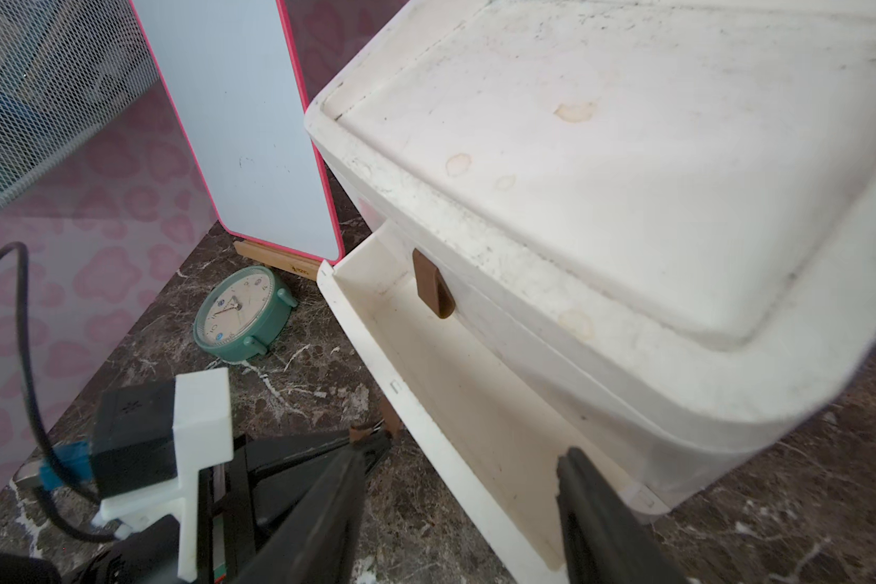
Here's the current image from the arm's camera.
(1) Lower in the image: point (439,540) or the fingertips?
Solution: Point (439,540) is lower in the image.
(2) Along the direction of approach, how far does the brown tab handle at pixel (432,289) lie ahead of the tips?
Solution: The along-axis distance from the fingertips to the brown tab handle at pixel (432,289) works out to 3.8 in.
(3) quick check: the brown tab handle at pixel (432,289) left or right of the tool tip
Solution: Aligning the TCP with the brown tab handle at pixel (432,289) requires a shift to the left.
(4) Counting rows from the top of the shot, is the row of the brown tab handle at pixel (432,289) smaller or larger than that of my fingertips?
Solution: The row number is smaller for the brown tab handle at pixel (432,289).
